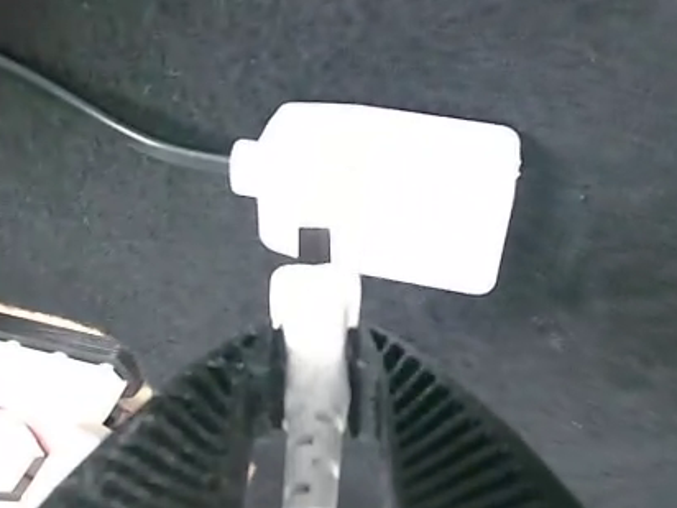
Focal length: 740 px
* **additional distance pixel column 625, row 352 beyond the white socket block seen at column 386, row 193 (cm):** 3
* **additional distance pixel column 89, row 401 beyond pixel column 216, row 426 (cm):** 12
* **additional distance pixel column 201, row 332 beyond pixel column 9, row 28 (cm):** 5
